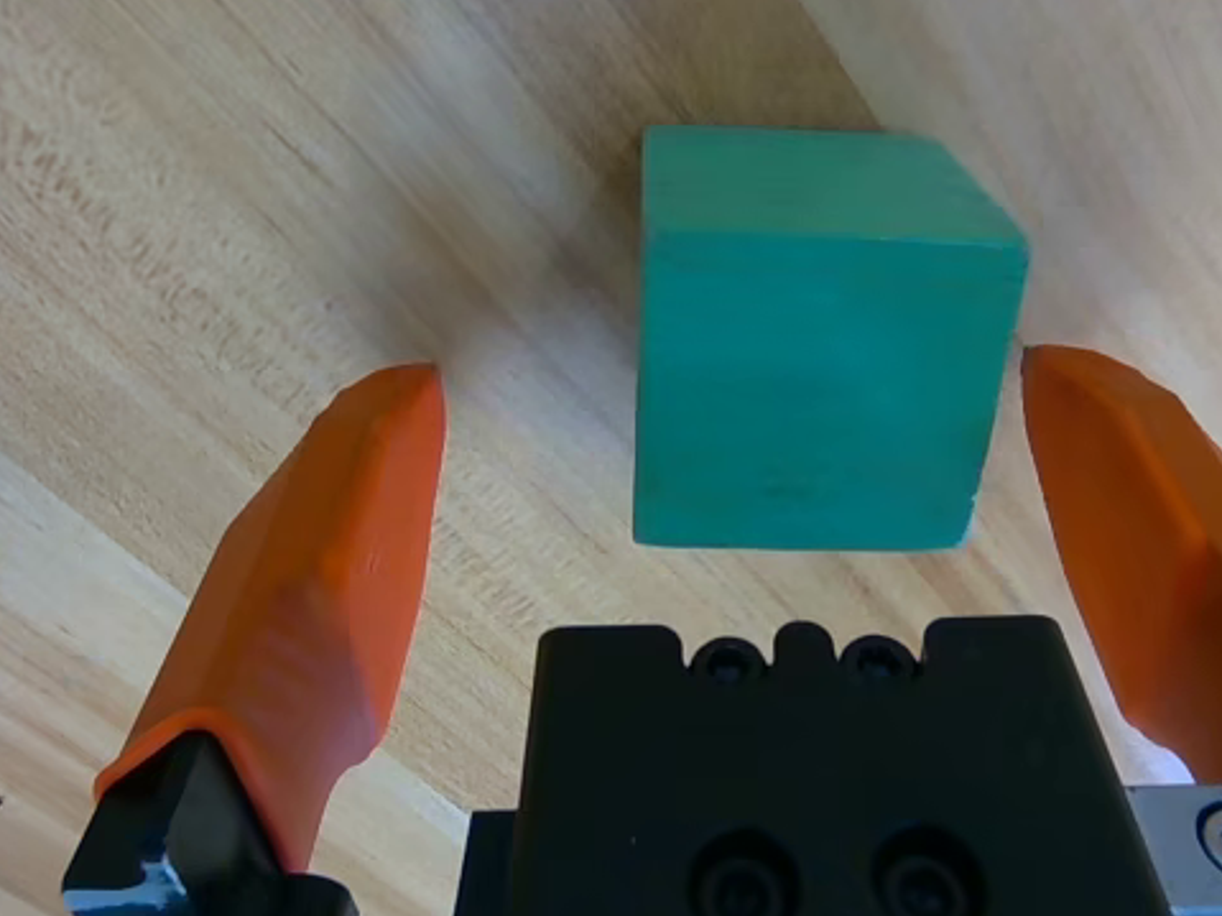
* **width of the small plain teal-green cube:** 0.040 meters
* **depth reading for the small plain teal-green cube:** 0.106 meters
